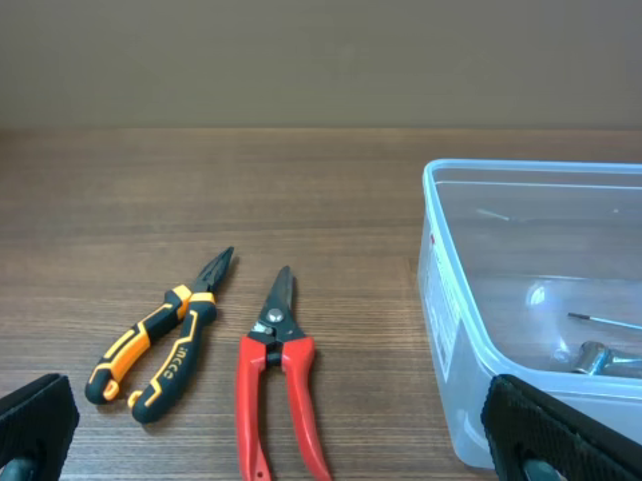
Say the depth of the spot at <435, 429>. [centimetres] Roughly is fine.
26
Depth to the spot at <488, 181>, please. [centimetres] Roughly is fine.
31
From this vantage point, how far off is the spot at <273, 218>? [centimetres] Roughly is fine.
43
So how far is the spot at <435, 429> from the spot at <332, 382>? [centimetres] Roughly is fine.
7
